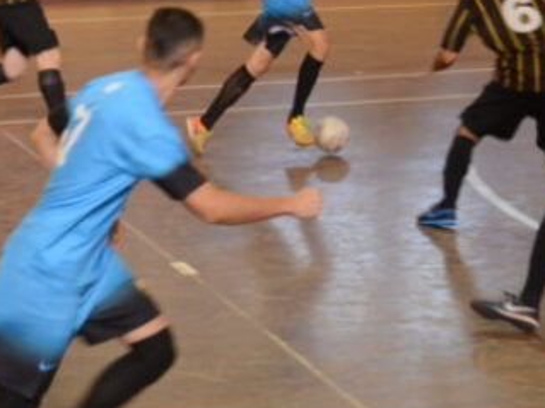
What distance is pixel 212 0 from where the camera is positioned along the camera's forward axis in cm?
2234

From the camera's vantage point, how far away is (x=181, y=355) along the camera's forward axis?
28.2ft

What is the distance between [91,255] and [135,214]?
5227 mm

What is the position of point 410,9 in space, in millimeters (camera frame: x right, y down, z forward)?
(1592, -2241, 21261)

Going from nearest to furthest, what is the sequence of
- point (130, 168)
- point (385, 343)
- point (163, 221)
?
1. point (130, 168)
2. point (385, 343)
3. point (163, 221)

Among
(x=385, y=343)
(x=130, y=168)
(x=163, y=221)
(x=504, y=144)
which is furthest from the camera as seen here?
(x=504, y=144)

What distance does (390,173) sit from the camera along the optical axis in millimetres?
12577

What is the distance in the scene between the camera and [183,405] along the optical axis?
7.89 m

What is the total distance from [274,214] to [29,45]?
797 centimetres

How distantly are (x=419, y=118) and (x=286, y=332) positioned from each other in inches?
231

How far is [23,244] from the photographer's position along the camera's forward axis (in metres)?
6.23

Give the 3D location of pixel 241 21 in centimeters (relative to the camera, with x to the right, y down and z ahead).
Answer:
(-34, -200, 2029)

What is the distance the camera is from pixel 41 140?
6.87 metres

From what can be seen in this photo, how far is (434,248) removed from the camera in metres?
10.6

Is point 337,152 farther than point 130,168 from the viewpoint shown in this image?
Yes

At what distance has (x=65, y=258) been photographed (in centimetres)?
618

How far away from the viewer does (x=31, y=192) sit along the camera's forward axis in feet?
39.5

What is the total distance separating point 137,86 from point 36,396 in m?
1.11

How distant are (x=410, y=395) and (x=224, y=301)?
175cm

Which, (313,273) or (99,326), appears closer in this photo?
(99,326)

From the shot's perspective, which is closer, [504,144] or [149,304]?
[149,304]

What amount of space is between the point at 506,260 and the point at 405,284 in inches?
30.7

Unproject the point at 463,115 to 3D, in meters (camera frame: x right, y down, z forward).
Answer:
(1.13, -0.52, 10.93)
